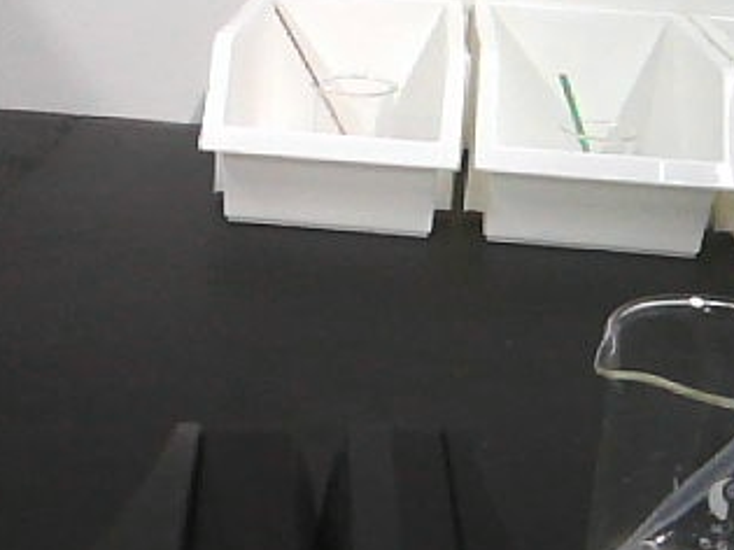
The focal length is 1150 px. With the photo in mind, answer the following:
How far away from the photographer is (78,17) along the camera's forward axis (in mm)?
864

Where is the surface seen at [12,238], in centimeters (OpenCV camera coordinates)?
(-20.4, -2.1, 65.8)

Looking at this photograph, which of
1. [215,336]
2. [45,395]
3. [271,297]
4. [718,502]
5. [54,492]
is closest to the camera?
[718,502]

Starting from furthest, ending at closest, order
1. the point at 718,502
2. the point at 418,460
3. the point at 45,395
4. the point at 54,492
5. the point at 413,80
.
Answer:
the point at 413,80
the point at 45,395
the point at 54,492
the point at 718,502
the point at 418,460

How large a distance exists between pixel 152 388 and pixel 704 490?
254 mm

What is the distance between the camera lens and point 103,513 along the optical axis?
1.398 ft

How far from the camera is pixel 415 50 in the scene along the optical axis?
84.7 centimetres

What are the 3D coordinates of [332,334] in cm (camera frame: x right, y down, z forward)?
(-1.8, 2.9, 57.3)

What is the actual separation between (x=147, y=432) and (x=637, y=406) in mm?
212

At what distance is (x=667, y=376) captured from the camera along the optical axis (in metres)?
0.400

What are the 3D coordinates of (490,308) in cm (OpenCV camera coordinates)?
(6.6, 1.8, 61.6)

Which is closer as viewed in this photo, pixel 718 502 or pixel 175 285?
pixel 718 502

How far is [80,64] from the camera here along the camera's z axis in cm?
87.8

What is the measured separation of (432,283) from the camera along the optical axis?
64.0 centimetres

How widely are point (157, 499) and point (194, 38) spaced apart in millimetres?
801

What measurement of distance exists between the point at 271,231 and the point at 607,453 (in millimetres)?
353

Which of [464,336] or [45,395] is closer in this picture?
[45,395]

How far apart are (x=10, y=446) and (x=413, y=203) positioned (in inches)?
11.98

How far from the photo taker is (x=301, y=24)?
2.789 ft

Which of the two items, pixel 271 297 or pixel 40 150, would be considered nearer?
pixel 271 297

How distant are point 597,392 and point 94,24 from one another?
517 mm

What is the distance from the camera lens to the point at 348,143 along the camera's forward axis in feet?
2.171

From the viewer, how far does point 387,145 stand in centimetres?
66.2
